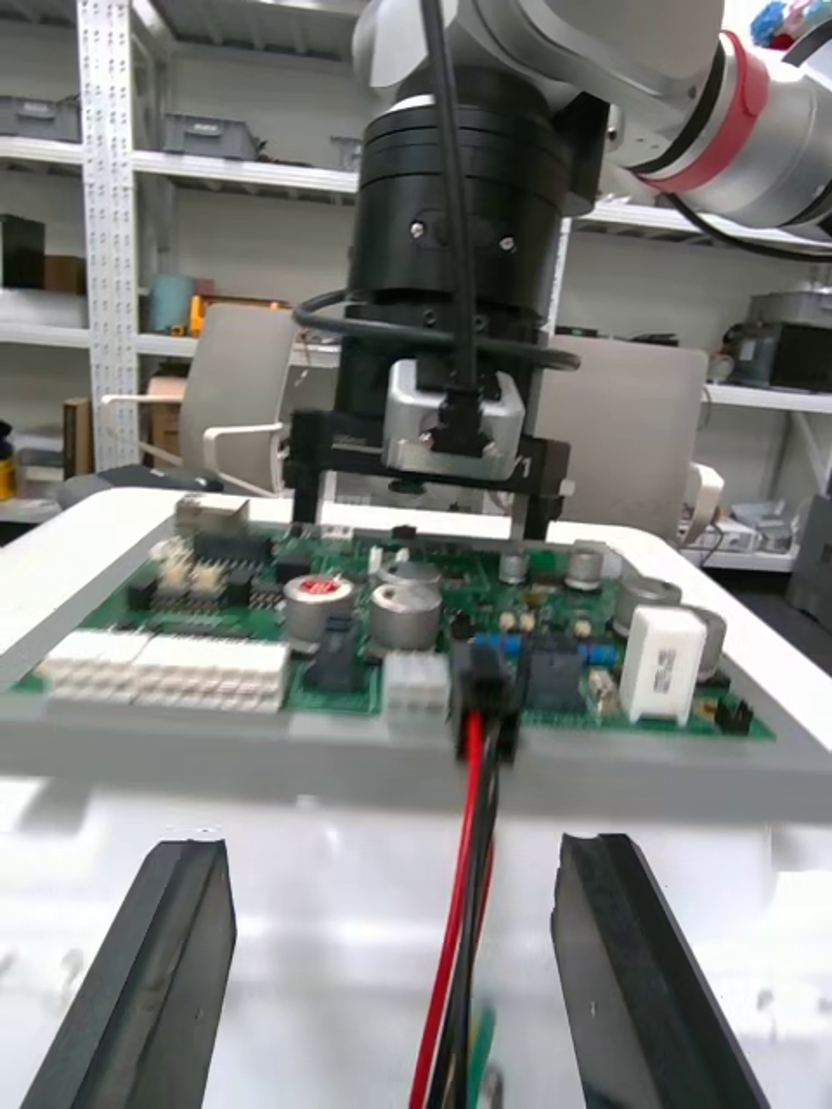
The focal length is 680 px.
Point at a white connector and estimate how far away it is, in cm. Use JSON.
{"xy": [408, 683], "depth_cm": 15.1}
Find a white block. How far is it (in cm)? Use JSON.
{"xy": [663, 661], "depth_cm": 15.6}
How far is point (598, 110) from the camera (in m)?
0.279
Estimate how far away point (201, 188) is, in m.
2.367
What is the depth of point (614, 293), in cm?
268.2
